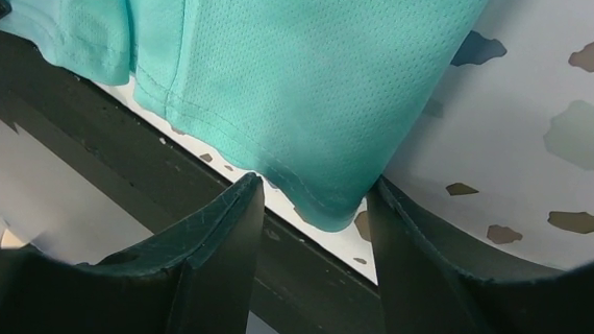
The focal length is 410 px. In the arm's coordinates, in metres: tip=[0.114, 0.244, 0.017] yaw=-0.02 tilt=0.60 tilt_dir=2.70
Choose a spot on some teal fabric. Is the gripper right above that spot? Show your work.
Teal fabric: at (287, 16)
Going straight down, the gripper lands at: (314, 182)
Error right in the image ≈ -0.005 m
Error up in the image ≈ 0.062 m
Image right, in the arm's axes = (cos(yaw), sin(yaw)) = (cos(-0.02), sin(-0.02)) = (1.000, -0.020)
Image up, in the arm's axes = (-sin(yaw), cos(yaw)) = (0.020, 1.000)
Move = error right × image right + error up × image up = -0.005 × (1.000, -0.020) + 0.062 × (0.020, 1.000) = (-0.004, 0.062) m
Target = tip + move = (0.114, 0.244) + (-0.004, 0.062) = (0.110, 0.306) m
Distance to move = √((-0.004)² + 0.062²) = 0.062 m
Lined up (within 0.02 m)? 0.062 ≥ 0.02, so no
